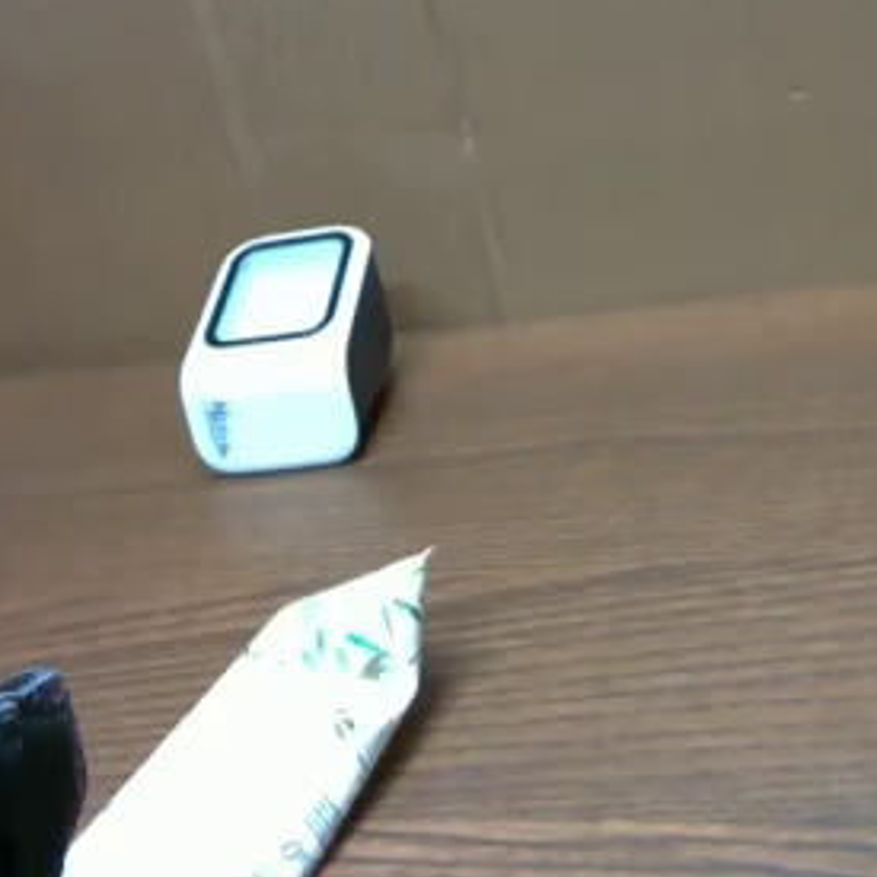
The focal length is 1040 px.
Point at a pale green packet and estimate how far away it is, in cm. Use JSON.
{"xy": [196, 853], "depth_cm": 27.9}
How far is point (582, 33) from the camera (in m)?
0.57
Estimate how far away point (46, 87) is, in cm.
63.8
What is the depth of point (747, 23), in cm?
55.6
